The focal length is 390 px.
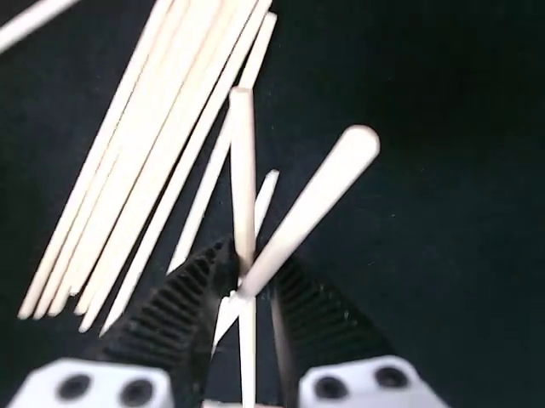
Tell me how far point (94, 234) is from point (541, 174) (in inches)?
8.32

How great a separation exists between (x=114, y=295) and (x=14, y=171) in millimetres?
78

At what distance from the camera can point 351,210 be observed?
18.4 centimetres

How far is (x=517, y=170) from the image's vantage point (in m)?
0.175

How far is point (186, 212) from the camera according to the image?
7.37 inches

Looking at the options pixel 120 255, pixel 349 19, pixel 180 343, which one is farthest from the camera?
pixel 120 255

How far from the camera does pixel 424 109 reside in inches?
6.54

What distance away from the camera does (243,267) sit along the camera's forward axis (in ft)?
0.433

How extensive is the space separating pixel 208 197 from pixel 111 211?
4.7 cm

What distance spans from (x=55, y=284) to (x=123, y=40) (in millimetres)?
128

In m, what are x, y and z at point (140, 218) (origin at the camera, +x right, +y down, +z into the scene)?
(-0.061, 0.010, 0.186)

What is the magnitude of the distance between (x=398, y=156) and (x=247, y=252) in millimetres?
87

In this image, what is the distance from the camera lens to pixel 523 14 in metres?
0.152

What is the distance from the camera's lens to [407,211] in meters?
0.183

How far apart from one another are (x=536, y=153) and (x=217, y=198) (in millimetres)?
145

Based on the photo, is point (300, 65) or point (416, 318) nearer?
point (300, 65)

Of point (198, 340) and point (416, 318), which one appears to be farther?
point (416, 318)

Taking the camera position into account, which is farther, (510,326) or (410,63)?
(510,326)

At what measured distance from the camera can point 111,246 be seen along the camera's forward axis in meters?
0.192

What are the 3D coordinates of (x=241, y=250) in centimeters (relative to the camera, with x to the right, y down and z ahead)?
(-0.9, 1.7, 12.9)

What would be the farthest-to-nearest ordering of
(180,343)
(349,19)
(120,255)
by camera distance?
(120,255), (349,19), (180,343)

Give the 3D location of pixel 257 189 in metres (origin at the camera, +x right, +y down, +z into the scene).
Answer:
(-0.005, -0.004, 0.182)

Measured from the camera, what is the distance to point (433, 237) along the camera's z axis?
0.187m
